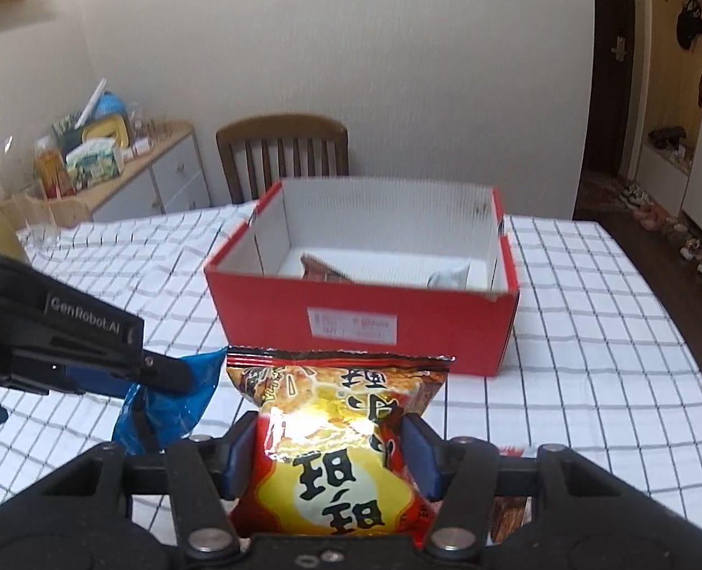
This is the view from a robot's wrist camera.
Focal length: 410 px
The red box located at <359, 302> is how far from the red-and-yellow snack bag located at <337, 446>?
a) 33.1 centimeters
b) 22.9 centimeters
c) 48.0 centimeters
b
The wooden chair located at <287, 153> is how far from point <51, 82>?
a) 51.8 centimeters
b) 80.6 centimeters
b
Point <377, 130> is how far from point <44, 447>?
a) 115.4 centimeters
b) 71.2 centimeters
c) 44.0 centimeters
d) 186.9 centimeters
a
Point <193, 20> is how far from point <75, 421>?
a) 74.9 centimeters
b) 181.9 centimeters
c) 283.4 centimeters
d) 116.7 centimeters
d
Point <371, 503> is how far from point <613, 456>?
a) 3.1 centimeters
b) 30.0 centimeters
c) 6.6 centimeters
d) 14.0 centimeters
b
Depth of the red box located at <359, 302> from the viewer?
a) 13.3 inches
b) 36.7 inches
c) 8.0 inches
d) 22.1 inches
a
